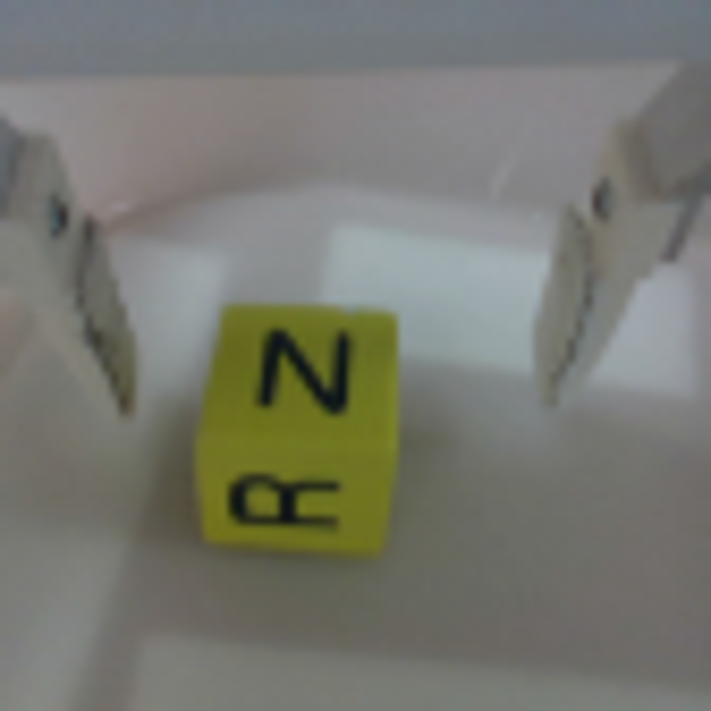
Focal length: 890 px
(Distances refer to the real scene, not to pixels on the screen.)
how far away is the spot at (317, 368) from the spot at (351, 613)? 0.046 m or so.
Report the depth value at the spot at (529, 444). I'd say 0.198 m.
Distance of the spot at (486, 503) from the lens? Somewhere near 0.185 m.
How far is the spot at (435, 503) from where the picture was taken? The camera is 0.184 m from the spot at (435, 503).
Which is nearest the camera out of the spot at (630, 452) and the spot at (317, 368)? The spot at (317, 368) is the nearer one.
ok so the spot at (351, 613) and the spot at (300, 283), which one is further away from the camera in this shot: That would be the spot at (300, 283).
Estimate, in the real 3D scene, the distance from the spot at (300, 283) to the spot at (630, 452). 0.091 m or so.
